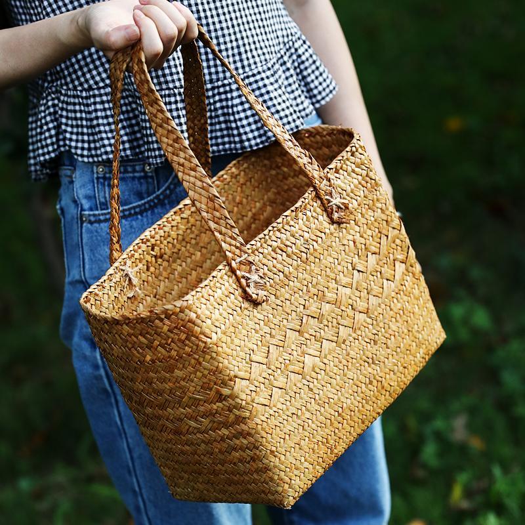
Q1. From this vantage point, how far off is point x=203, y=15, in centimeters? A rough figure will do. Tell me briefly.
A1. Measured from the camera, point x=203, y=15 is 132cm away.

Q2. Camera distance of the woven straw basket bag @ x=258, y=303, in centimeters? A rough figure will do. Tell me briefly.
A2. In camera coordinates, the woven straw basket bag @ x=258, y=303 has a depth of 120cm.

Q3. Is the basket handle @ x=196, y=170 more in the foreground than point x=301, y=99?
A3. Yes

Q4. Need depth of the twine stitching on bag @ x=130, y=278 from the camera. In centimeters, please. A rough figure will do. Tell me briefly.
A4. Relative to the camera, the twine stitching on bag @ x=130, y=278 sits at a depth of 129cm.

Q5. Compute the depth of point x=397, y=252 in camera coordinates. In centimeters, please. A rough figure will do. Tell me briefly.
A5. In this image, the depth of point x=397, y=252 is roughly 134cm.

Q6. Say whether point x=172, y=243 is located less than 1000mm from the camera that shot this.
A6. No

